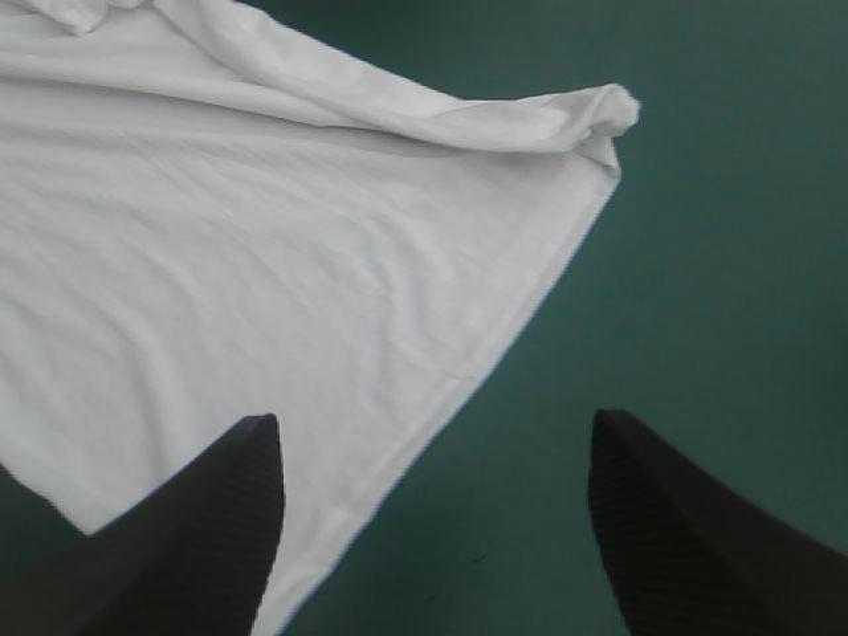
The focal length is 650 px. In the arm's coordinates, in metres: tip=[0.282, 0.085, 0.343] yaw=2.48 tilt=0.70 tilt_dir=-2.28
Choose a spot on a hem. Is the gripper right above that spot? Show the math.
Hem: at (530, 293)
Going straight down, the gripper lands at: (397, 497)
Offset right in the picture: about 0.078 m
Offset up in the picture: about 0.123 m
Picture right, in the arm's axes = (cos(yaw), sin(yaw)) = (cos(2.48), sin(2.48)) = (-0.789, 0.614)
Picture up, in the arm's axes = (-sin(yaw), cos(yaw)) = (-0.614, -0.789)
Move = offset right * picture right + offset up * picture up = 0.078 * (-0.789, 0.614) + 0.123 * (-0.614, -0.789) = (-0.137, -0.049) m
New position = tip + move = (0.282, 0.085) + (-0.137, -0.049) = (0.145, 0.036) m
Distance to move = sqrt((-0.137)^2 + (-0.049)^2) = 0.145 m
Lined up (within 0.02 m)? 0.145 >= 0.02, so no
